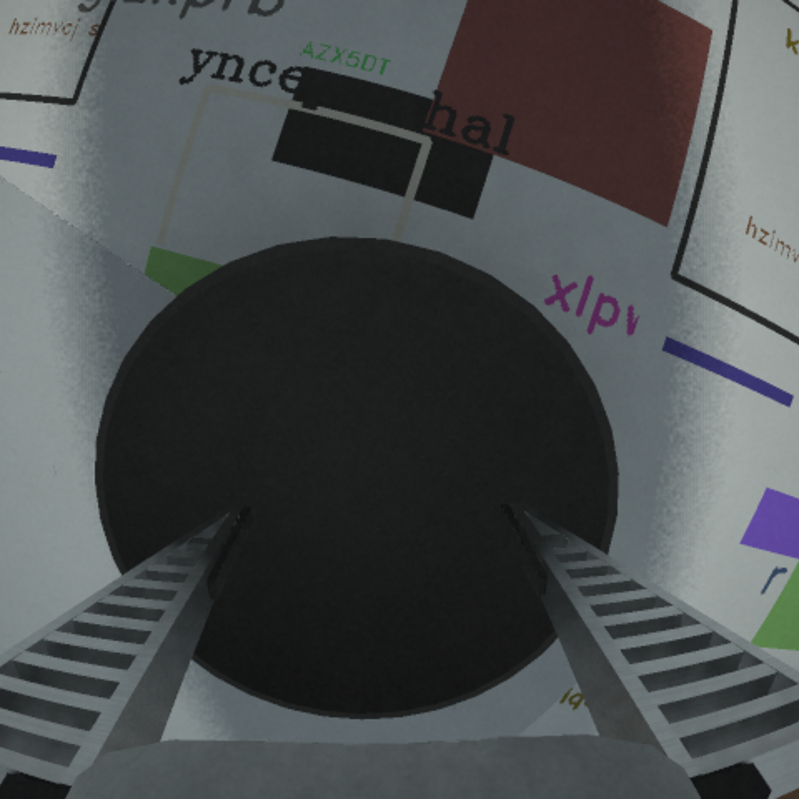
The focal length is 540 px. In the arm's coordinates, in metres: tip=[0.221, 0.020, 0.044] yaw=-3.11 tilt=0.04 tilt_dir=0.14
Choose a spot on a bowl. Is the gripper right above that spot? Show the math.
Bowl: pixel (357, 470)
Going straight down, the gripper lands at: (382, 450)
Error right in the image ≈ -0.008 m
Error up in the image ≈ -0.008 m
Image right, in the arm's axes = (cos(yaw), sin(yaw)) = (cos(-3.11), sin(-3.11)) = (-1.000, -0.032)
Image up, in the arm's axes = (-sin(yaw), cos(yaw)) = (0.032, -1.000)
Move = error right * image right + error up * image up = -0.008 * (-1.000, -0.032) + (-0.008) * (0.032, -1.000) = (0.008, 0.008) m
Target = tip + move = (0.221, 0.020) + (0.008, 0.008) = (0.229, 0.028) m
Distance to move = sqrt(0.008^2 + 0.008^2) = 0.011 m
Lined up (within 0.02 m)? 0.011 < 0.02, so yes
